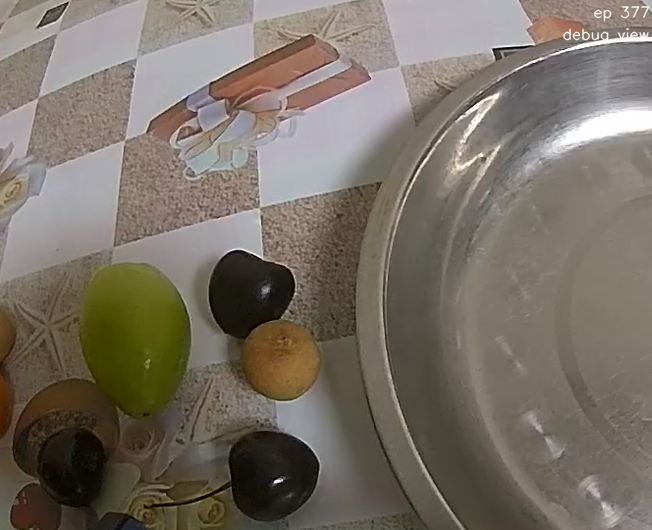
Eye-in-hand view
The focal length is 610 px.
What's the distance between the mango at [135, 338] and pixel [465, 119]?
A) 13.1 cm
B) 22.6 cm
A)
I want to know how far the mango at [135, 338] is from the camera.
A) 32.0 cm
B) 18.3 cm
B)
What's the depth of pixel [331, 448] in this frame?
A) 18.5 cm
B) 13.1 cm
A)
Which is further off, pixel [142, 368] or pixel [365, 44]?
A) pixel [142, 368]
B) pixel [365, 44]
B)
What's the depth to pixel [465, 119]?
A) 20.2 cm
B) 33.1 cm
A)
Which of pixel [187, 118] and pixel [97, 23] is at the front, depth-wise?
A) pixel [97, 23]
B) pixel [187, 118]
B)
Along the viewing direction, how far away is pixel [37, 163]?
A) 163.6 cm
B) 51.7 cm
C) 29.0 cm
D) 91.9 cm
C)
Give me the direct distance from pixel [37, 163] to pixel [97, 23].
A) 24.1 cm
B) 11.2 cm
B)
